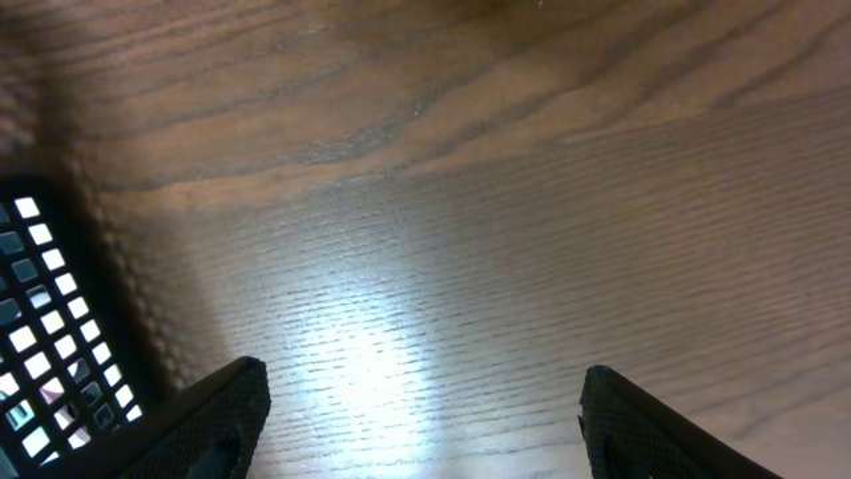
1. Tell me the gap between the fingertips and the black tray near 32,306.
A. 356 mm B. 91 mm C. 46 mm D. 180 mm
D
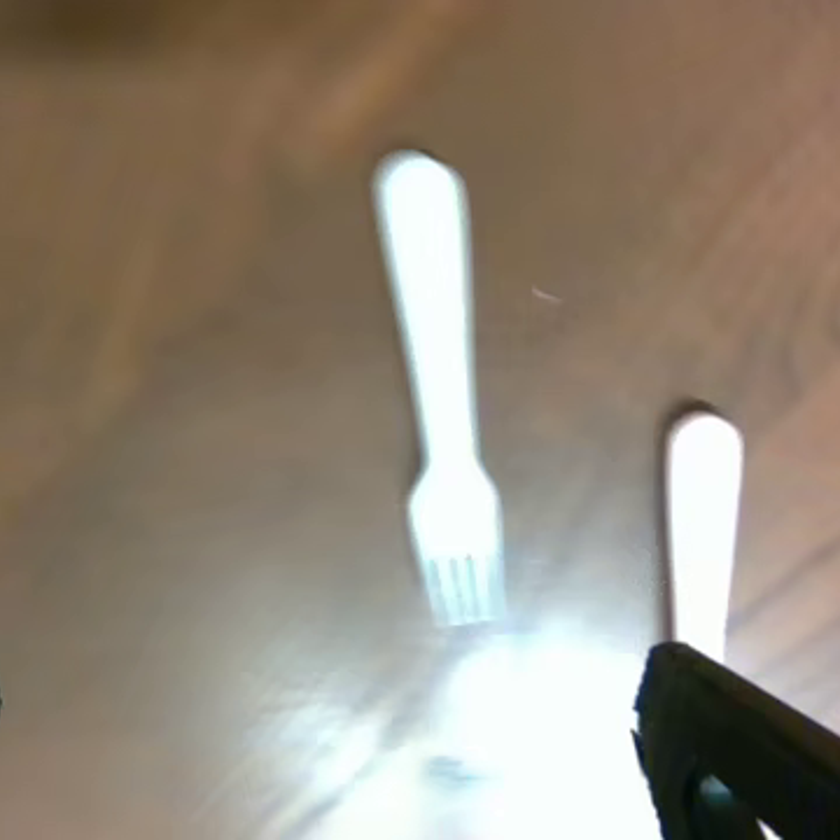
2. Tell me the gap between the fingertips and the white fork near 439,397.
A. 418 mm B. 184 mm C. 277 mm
B
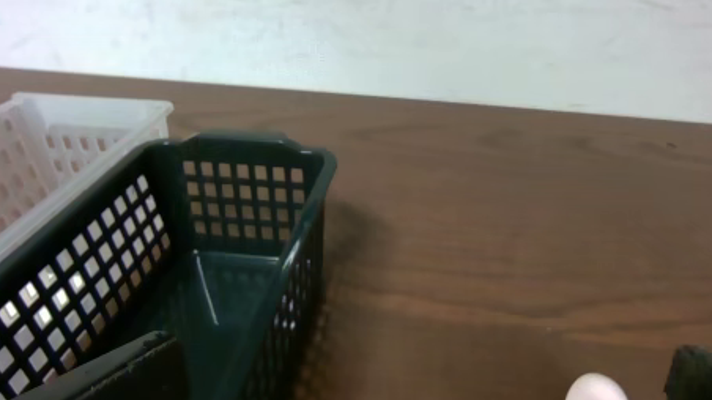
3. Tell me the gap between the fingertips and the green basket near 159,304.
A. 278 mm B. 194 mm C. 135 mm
A
